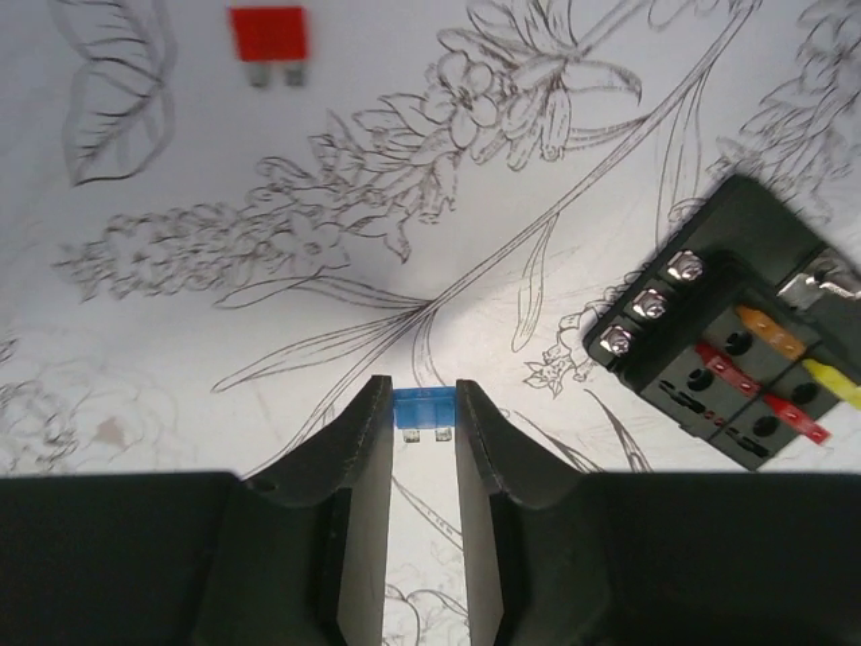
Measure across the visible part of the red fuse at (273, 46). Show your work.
True size ≈ 1.8 cm
Edge pixels: (236, 46), (307, 46)
Apparent size = 307 - 236 = 71 px
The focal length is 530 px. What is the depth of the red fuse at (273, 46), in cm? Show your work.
Distance from the camera = focal length * true size / apparent size = 530 * 1.8 / 71 = 13.4 cm
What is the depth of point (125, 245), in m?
0.161
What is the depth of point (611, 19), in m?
0.136
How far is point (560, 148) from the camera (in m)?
0.150
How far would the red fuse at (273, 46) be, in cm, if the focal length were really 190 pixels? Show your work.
Distance from the camera = focal length * true size / apparent size = 190 * 1.8 / 71 = 4.8 cm
